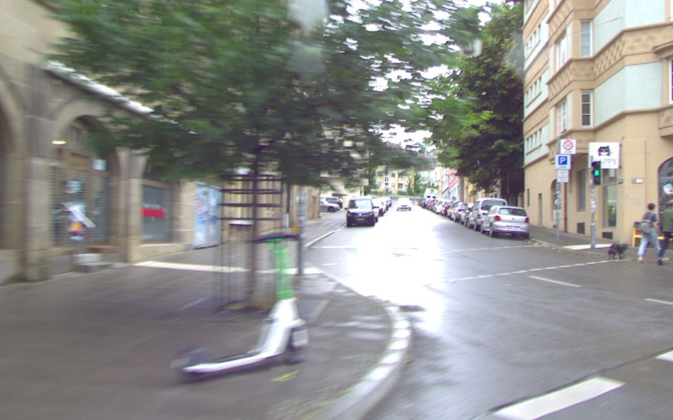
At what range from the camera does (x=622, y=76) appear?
23.3 meters

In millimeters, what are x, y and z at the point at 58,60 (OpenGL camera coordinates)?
(-3039, 1567, -5795)

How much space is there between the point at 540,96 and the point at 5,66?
1314 inches

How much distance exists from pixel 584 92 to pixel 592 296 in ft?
61.2

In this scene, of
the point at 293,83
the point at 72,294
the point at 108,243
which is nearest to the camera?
the point at 293,83

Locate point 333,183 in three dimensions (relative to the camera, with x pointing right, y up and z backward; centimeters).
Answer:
(-6, 36, -776)

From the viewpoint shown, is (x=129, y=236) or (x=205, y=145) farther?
(x=129, y=236)

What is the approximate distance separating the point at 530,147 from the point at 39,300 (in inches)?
1441

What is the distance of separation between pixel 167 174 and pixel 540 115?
33686 mm

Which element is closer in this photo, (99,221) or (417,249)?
(99,221)

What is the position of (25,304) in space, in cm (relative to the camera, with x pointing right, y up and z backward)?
(-427, -125, -726)

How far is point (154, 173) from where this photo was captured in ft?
26.3

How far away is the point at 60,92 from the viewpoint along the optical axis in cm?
990

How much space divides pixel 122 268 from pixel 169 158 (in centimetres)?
490

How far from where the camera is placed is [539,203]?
120ft

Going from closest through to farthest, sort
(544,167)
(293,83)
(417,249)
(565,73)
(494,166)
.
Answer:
(293,83) < (417,249) < (565,73) < (544,167) < (494,166)

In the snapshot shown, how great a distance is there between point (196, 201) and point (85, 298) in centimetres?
937

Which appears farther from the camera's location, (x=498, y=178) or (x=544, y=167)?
(x=498, y=178)

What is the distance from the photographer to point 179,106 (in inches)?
288

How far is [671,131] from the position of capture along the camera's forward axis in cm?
2169

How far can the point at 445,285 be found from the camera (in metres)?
11.1

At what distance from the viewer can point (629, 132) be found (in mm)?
22478

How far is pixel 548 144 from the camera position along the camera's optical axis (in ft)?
113
